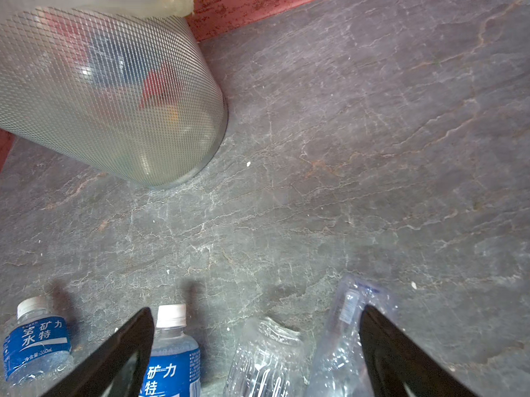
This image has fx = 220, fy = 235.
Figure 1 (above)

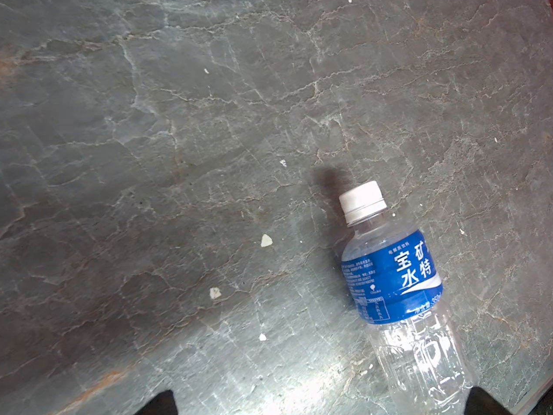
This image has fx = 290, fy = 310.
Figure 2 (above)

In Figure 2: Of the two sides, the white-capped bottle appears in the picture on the right.
